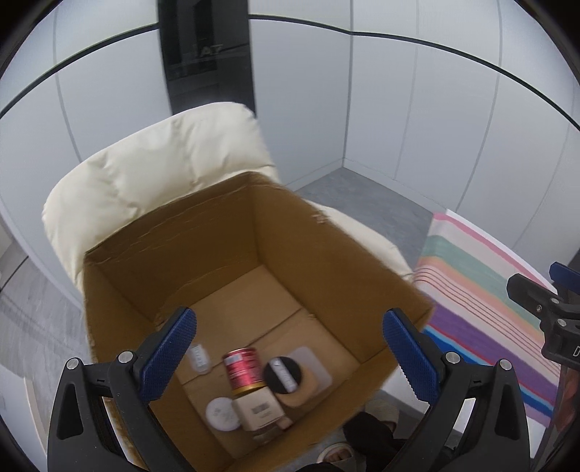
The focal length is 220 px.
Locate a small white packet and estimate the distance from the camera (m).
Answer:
[200, 357], 0.313 m

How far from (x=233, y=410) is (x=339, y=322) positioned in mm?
210

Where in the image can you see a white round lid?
(221,414)

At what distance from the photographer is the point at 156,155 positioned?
1.172ft

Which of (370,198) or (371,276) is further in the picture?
(370,198)

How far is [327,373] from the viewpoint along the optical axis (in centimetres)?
28.9

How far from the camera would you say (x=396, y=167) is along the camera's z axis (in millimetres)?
1266

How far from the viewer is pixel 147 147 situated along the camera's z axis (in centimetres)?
34.3

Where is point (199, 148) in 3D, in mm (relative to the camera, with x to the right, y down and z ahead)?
(-185, -200, 405)

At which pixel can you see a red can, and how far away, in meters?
(243,370), 0.268 meters

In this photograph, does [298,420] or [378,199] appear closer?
[298,420]

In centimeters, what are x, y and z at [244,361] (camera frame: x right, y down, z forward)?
(-6.1, 16.2, 27.7)

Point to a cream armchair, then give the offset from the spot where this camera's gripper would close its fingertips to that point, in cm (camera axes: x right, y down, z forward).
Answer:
(152,167), offset (-26.6, -18.7, 22.8)

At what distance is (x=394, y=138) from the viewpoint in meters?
1.156

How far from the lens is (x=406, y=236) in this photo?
1090mm

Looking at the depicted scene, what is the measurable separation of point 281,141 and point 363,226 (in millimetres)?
883

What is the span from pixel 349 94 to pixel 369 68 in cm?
24.9

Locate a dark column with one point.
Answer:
[206,55]

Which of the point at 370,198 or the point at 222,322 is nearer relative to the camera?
the point at 222,322

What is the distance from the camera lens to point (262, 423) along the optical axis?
0.218m

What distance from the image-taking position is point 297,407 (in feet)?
0.882

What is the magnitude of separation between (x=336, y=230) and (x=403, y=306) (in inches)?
4.15

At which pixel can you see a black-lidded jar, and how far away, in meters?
(281, 377), 0.257 meters
